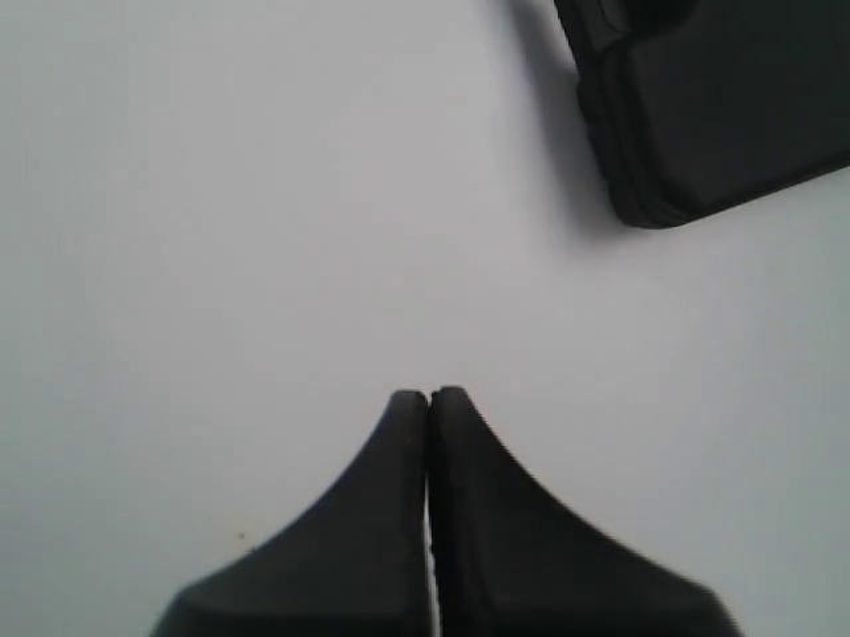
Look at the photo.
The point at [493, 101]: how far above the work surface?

About 0 mm.

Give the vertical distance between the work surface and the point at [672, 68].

About 54 mm.

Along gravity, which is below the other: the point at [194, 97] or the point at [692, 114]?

The point at [194, 97].

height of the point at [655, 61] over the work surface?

About 54 mm.

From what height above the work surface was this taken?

About 321 mm.

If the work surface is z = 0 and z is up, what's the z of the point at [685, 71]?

About 55 mm.

